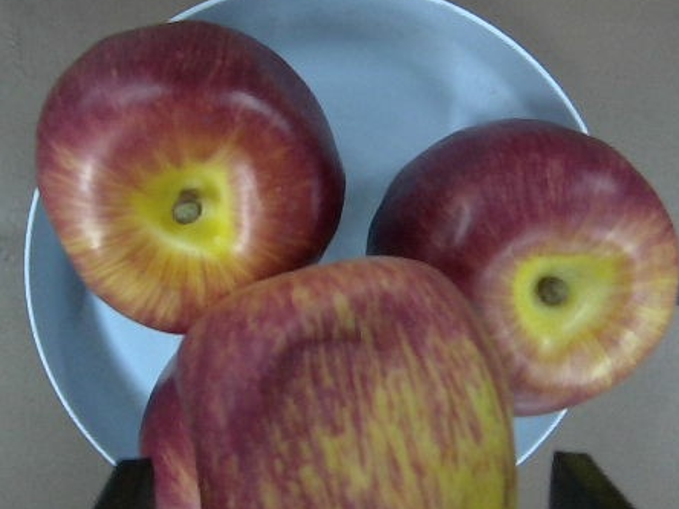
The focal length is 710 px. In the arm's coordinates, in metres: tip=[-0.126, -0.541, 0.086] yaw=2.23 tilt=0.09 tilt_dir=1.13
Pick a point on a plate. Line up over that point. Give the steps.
Plate: at (404, 69)
Where the gripper would land: (322, 343)
Gap right in the image ≈ 0.026 m
Gap up in the image ≈ 0.092 m
Image right, in the arm's axes = (cos(yaw), sin(yaw)) = (cos(2.23), sin(2.23)) = (-0.612, 0.790)
Image up, in the arm's axes = (-sin(yaw), cos(yaw)) = (-0.790, -0.612)
Move = gap right × image right + gap up × image up = 0.026 × (-0.612, 0.790) + 0.092 × (-0.790, -0.612) = (-0.089, -0.036) m
Goal = tip + move = (-0.126, -0.541) + (-0.089, -0.036) = (-0.215, -0.577) m
Length of the move = √((-0.089)² + (-0.036)²) = 0.096 m
Already lined up (within 0.02 m)? 0.096 ≥ 0.02, so no
